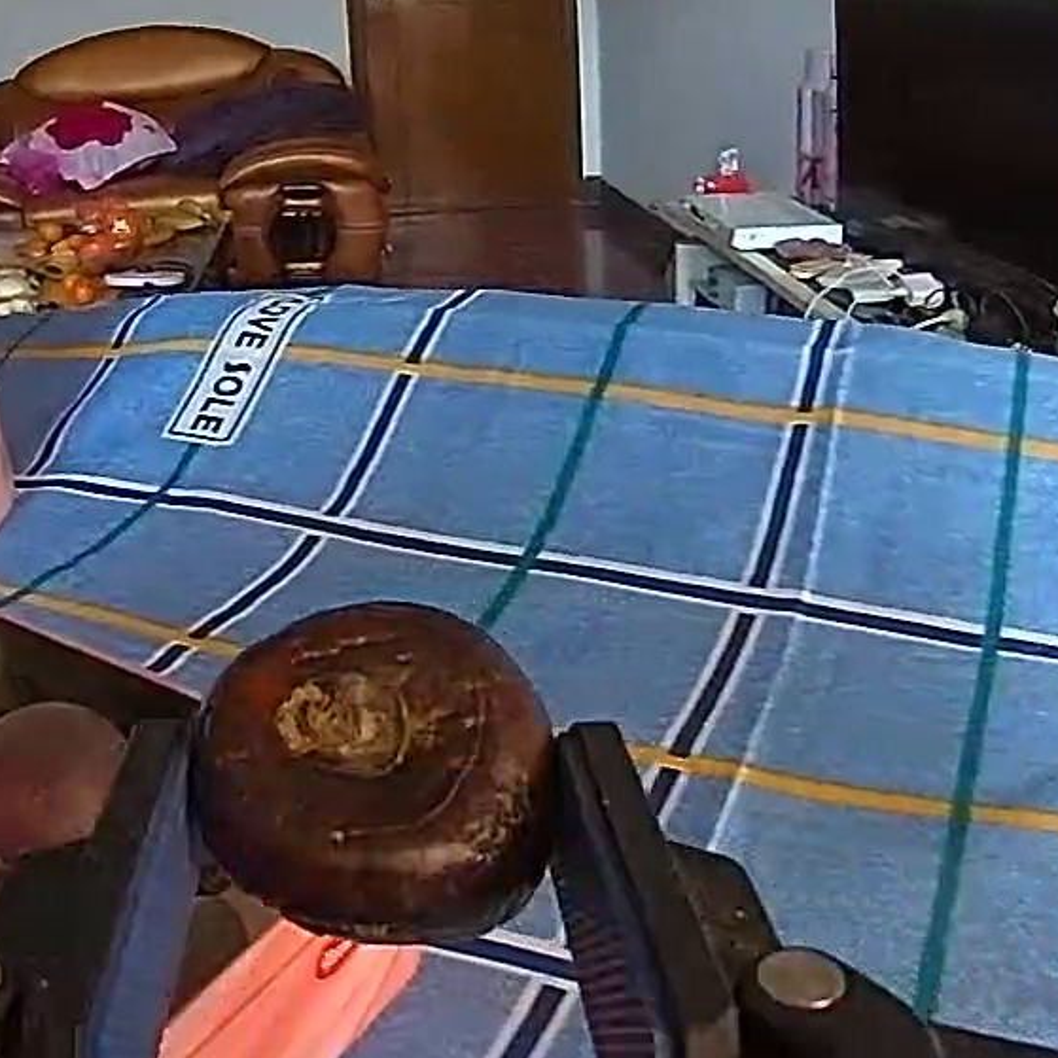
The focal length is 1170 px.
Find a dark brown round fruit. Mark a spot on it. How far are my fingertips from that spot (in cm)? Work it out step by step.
Where the fingertips would meet: at (376, 774), depth ~ 12.9 cm
Dark brown round fruit: at (368, 752), depth ~ 11.1 cm
Forward = object depth - fingertip depth = 11.1 - 12.9 = -1.8 cm
Right of the fingertips ~ -0.1 cm
Down from the fingertips ~ -0.8 cm
Straight-line distance = sqrt(forward**2 + right**2 + down**2) = sqrt((-1.8)**2 + (-0.1)**2 + (-0.8)**2) = 2.0 cm
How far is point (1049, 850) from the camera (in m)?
0.239
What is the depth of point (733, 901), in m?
0.084
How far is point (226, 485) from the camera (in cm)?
45.3
